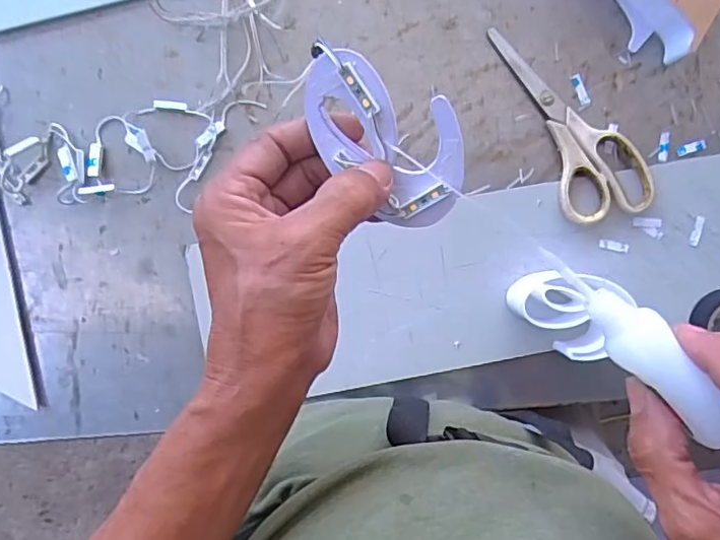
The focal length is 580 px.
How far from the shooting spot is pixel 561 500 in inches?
11.44

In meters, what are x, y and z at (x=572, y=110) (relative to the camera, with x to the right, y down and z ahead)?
(0.174, -0.131, 0.465)

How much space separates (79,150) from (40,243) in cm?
8.1

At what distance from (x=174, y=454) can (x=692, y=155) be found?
1.497 ft

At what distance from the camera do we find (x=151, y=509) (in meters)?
0.26

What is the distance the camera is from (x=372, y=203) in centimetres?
26.2

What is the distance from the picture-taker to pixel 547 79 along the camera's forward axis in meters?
0.47

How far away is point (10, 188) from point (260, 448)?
0.33 m

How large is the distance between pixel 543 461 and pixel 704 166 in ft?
1.04

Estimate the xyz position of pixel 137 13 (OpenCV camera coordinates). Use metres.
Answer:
(-0.175, -0.203, 0.471)

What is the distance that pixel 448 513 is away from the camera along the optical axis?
26.8 cm

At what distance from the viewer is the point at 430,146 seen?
47.4 centimetres

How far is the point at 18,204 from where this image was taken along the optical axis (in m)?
0.47

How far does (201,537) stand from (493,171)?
0.34m

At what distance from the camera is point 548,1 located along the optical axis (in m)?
0.47

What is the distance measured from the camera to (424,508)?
0.889 feet

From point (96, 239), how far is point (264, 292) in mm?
289

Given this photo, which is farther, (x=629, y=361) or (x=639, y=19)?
(x=639, y=19)

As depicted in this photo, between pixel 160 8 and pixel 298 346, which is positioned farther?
pixel 160 8

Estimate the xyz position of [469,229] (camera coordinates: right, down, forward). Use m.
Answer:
(0.091, -0.033, 0.476)

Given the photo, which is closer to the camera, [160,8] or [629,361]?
[629,361]
